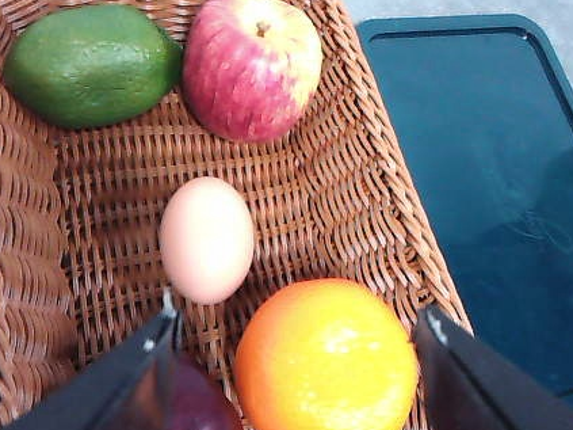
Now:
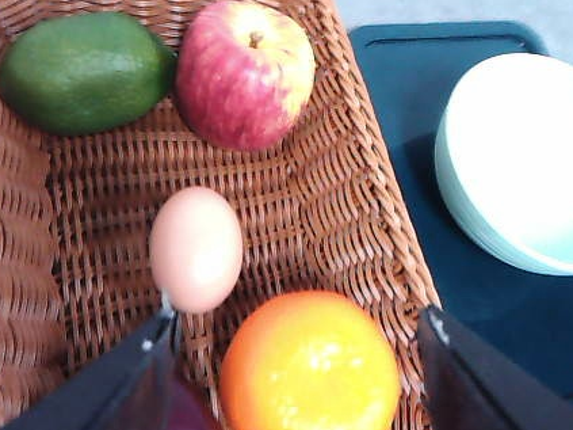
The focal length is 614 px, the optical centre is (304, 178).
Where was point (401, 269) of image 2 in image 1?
[415, 255]
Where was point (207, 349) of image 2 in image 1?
[220, 341]
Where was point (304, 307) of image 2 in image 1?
[316, 295]
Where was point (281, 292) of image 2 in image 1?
[292, 283]
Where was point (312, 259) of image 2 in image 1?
[323, 251]
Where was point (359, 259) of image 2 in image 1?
[371, 248]
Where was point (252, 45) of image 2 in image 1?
[259, 34]
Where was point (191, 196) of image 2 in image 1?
[201, 185]
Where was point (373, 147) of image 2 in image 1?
[382, 134]
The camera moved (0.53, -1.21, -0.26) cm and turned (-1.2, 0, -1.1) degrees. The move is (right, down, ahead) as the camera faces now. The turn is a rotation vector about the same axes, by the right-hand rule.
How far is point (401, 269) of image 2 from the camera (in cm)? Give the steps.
In image 1: (415, 255)
Lens distortion: small
Without the rotation = (415, 255) rotated by (1.2, 0, 1.1) degrees = (413, 244)
Disparity in y = 244 - 269 = -25 px
Pixels from centre = 244 - 178 = 66 px
Depth = (focal length * move down - pixels from centre * move ahead) / disparity = (614 * (-1.21) - 66 * (-0.26)) / (-25) = (-742.94 - (-17.16)) / (-25) = -725.78 / (-25) = 29.0 cm
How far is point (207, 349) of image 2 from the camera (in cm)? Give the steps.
In image 1: (220, 341)
Lens distortion: small
Without the rotation = (220, 341) rotated by (1.2, 0, 1.1) degrees = (217, 326)
Disparity in y = 326 - 349 = -23 px
Pixels from centre = 326 - 178 = 148 px
Depth = (focal length * move down - pixels from centre * move ahead) / disparity = (614 * (-1.21) - 148 * (-0.26)) / (-23) = (-742.94 - (-38.48)) / (-23) = -704.46 / (-23) = 30.6 cm
